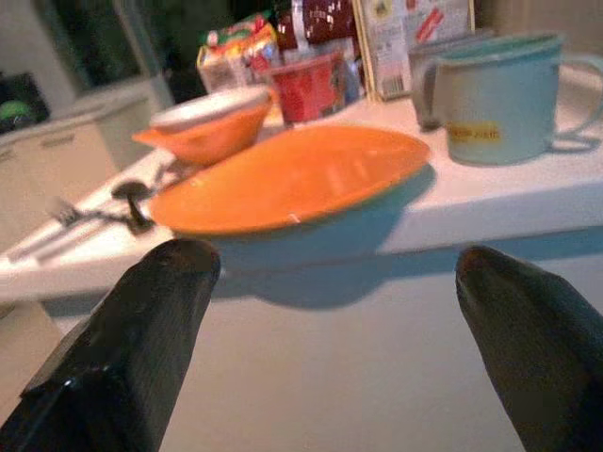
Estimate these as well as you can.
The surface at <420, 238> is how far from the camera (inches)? approximately 10.9 inches
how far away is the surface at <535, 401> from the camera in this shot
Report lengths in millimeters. approximately 69 millimeters
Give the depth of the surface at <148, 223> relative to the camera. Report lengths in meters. approximately 0.364 meters
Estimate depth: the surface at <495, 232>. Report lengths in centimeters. approximately 26.7 centimeters
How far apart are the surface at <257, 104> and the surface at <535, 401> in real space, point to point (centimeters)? approximately 44.2 centimeters
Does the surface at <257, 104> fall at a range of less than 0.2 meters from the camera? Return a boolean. false
